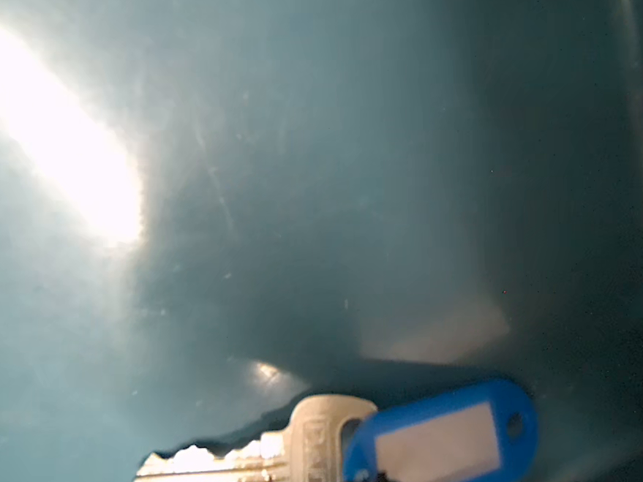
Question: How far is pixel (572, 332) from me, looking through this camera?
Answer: Looking through the camera, pixel (572, 332) is about 4.6 inches away.

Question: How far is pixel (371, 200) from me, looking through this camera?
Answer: Looking through the camera, pixel (371, 200) is about 4.0 inches away.

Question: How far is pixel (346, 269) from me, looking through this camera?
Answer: Looking through the camera, pixel (346, 269) is about 4.2 inches away.

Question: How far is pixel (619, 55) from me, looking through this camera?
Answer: Looking through the camera, pixel (619, 55) is about 3.7 inches away.

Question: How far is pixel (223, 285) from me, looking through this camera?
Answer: Looking through the camera, pixel (223, 285) is about 4.2 inches away.

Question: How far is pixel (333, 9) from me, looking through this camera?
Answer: Looking through the camera, pixel (333, 9) is about 3.4 inches away.

